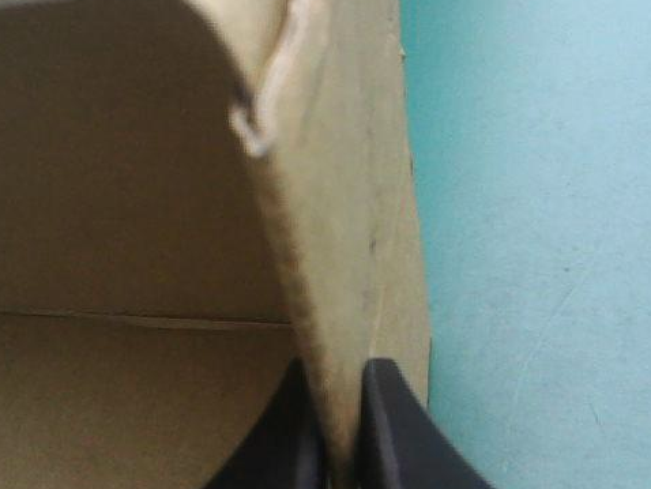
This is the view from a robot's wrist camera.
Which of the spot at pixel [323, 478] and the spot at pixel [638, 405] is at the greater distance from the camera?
spot at pixel [638, 405]
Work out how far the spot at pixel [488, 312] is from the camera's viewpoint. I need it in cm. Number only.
24.5
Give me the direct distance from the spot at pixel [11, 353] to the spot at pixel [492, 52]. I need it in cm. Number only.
23.9
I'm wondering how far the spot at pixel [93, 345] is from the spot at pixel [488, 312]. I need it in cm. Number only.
13.8
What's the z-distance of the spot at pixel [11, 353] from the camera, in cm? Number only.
22.9
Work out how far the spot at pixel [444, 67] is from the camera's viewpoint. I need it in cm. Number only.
31.7
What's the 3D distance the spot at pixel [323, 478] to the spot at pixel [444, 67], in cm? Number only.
26.0
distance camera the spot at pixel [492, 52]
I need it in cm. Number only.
31.4
